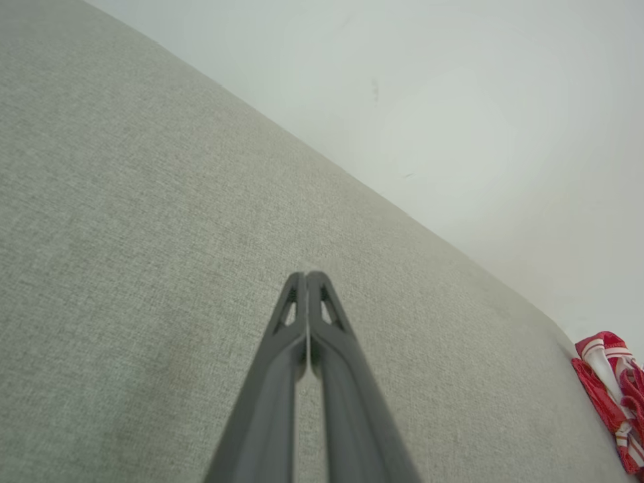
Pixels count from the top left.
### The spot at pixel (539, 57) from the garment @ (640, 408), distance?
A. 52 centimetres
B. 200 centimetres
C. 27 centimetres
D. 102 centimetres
A.

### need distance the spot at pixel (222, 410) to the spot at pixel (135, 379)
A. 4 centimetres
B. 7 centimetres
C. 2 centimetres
A.

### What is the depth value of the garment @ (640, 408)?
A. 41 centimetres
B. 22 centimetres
A.

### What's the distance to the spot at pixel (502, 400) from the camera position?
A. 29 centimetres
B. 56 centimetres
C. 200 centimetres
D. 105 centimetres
A.

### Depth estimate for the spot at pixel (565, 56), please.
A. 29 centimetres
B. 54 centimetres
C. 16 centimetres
B.

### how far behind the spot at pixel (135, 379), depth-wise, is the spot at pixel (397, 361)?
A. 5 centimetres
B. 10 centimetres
B.

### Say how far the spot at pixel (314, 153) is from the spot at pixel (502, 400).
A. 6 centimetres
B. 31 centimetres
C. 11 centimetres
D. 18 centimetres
B.

